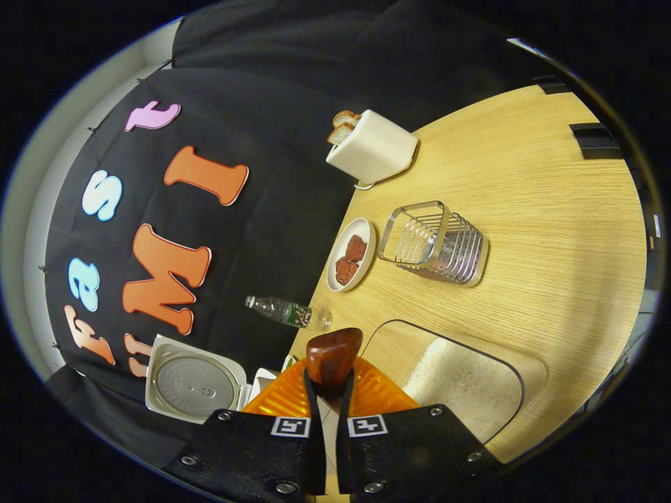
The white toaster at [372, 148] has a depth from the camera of 0.416 meters.
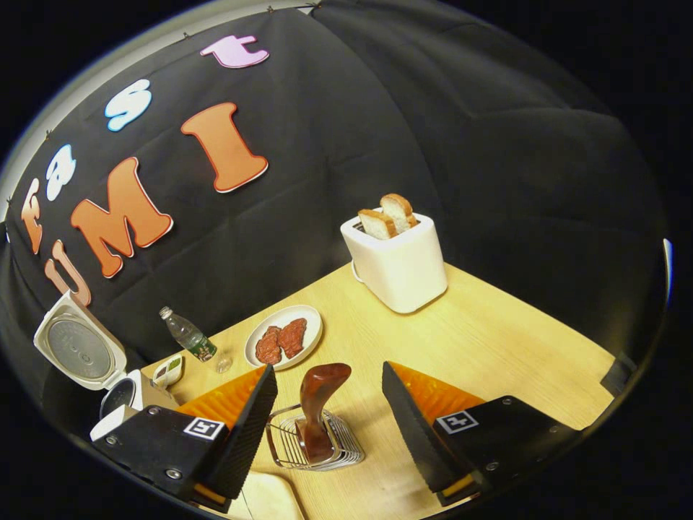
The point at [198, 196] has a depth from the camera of 0.514 meters.
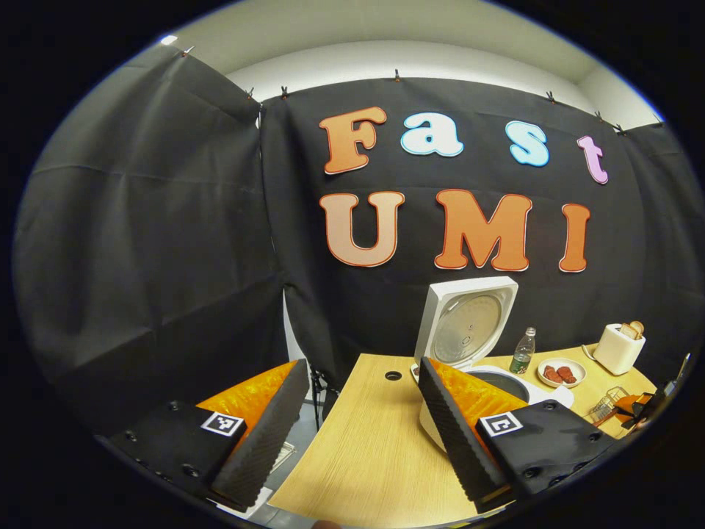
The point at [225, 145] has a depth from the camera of 0.682 meters.
